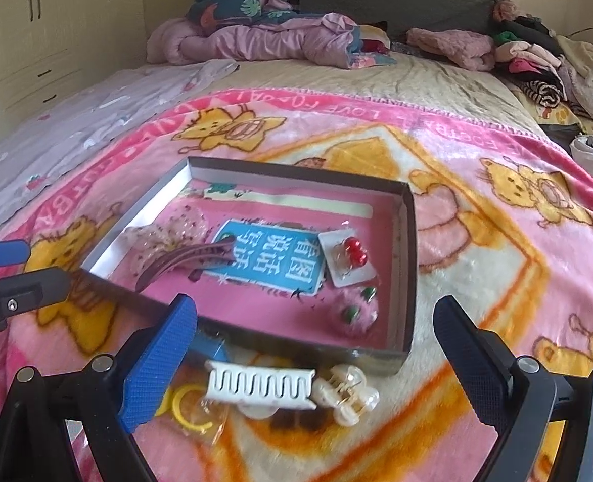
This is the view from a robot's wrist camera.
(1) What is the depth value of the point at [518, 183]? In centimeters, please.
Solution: 42.6
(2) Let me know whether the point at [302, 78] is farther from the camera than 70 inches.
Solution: no
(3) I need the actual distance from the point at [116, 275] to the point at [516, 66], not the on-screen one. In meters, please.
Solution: 1.716
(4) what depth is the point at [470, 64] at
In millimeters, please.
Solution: 1176
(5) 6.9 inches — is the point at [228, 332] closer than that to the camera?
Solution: no
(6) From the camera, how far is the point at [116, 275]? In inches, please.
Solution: 11.5
